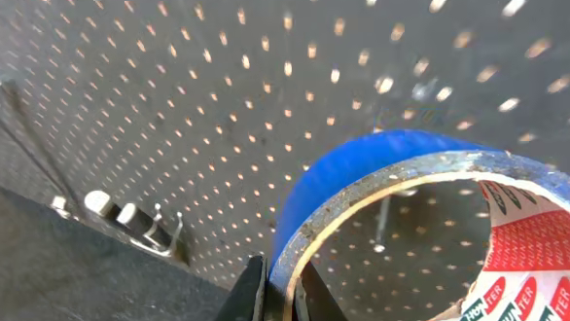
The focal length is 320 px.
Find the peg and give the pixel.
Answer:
(380, 219)

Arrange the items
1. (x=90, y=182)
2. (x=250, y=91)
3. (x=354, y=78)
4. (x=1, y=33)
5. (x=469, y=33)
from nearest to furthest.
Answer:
(x=469, y=33), (x=354, y=78), (x=250, y=91), (x=1, y=33), (x=90, y=182)

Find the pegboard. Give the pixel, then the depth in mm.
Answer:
(163, 83), 223 mm

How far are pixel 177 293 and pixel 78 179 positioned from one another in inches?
7.19

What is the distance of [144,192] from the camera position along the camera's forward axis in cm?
32.5

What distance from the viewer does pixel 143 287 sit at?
0.39 m

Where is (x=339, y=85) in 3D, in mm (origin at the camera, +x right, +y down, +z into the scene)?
(30, -41, 175)

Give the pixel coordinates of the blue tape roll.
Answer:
(387, 165)

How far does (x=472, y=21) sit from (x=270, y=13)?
9.3 cm

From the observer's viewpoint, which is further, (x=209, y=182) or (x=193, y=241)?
(x=193, y=241)

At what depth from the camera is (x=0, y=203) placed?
1.677 ft

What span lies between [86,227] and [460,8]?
20.72 inches

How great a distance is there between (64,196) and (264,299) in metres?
0.45

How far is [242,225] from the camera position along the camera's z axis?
0.938 ft

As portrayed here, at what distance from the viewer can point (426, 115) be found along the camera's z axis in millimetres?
166

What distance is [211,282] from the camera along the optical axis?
392mm

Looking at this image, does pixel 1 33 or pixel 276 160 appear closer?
pixel 276 160

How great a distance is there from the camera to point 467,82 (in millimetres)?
150

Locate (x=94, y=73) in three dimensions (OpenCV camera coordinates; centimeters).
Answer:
(-15.0, -6.9, 24.7)

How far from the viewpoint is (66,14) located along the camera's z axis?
0.728 ft
